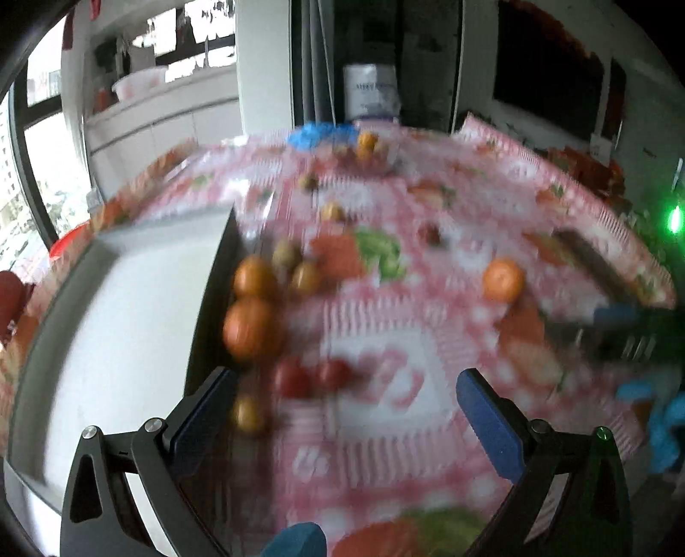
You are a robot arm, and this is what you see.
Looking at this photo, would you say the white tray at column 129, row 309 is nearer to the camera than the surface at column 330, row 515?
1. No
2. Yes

1.

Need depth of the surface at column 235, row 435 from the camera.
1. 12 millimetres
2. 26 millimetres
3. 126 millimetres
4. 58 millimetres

3.

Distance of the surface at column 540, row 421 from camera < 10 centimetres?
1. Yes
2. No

1.

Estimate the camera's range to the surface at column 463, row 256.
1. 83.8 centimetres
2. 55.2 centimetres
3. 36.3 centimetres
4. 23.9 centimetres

4.

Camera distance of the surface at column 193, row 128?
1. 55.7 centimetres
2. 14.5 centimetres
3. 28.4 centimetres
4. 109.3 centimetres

4.

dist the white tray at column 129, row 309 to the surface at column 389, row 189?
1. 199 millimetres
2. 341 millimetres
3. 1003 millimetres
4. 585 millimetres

2.

